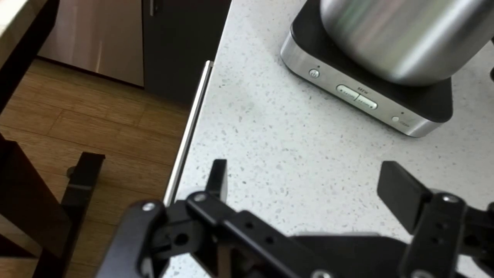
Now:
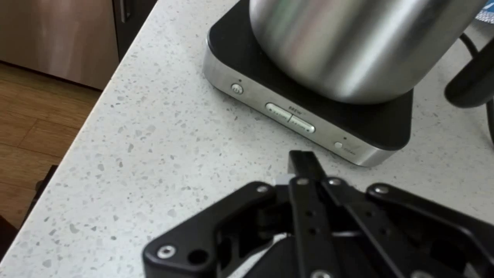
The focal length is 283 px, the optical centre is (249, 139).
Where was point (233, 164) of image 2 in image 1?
[314, 133]
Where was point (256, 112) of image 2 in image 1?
[325, 93]
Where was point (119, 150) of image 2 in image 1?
[233, 120]
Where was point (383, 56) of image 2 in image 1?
[439, 46]
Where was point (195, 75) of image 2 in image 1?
[273, 62]
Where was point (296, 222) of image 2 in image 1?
on the gripper
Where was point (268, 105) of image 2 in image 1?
[339, 87]
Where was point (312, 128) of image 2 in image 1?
[374, 105]
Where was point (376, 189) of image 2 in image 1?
on the gripper
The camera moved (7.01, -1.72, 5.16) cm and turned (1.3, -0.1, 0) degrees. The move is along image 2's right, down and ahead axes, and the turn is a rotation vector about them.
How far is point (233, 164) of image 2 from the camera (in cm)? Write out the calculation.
In image 1: (314, 133)
Lens distortion: small
Corrected for the turn = (314, 133) rotated by (-1.3, 0.1, 0) degrees = (315, 139)
Shift in x = 315 − 233 = 82 px
Pixels from centre = 315 − 249 = 66 px
Depth = (focal length × move right − pixels from centre × move ahead) ÷ shift = (283 × 7.01 − 66 × 5.16) ÷ 82 = (1983.83 − 340.56) ÷ 82 = 1643.27 ÷ 82 = 20.0 cm
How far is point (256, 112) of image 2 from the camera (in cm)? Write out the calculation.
In image 1: (325, 93)
Lens distortion: small
Corrected for the turn = (325, 93) rotated by (-1.3, 0.1, 0) degrees = (325, 100)
Shift in x = 325 − 256 = 69 px
Pixels from centre = 325 − 249 = 76 px
Depth = (focal length × move right − pixels from centre × move ahead) ÷ shift = (283 × 7.01 − 76 × 5.16) ÷ 69 = (1983.83 − 392.16) ÷ 69 = 1591.67 ÷ 69 = 23.1 cm
